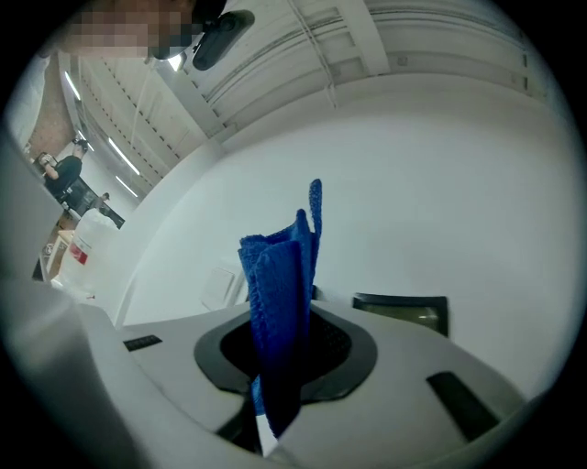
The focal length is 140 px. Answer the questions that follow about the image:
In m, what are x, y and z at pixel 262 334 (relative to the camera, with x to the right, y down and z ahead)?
(-0.017, 0.055, 0.063)

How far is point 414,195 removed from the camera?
160mm

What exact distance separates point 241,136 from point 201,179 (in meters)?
0.628

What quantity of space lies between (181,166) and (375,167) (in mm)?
1727

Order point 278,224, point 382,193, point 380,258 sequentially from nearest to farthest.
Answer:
point 380,258, point 382,193, point 278,224

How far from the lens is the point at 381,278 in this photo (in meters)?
0.126

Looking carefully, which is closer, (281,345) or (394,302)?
(281,345)

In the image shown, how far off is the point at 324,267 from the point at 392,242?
0.286ft

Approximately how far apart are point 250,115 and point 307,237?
6.964ft

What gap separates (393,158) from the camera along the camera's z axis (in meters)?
0.228

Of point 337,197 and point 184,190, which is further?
point 184,190

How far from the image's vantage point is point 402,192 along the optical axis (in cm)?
17.4

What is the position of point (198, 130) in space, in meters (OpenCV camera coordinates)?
(-1.203, -1.286, 1.300)

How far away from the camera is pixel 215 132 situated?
5.050 ft

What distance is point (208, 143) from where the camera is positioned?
4.439ft

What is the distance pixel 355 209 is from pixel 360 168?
0.120 m

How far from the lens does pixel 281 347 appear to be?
0.214 feet

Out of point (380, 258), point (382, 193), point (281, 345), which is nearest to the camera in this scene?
point (281, 345)

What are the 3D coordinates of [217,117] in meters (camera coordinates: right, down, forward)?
(-1.096, -1.651, 1.497)

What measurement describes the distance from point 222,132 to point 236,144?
0.448 metres

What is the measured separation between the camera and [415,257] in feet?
0.387

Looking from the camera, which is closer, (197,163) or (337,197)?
(337,197)

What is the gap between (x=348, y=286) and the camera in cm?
13.8
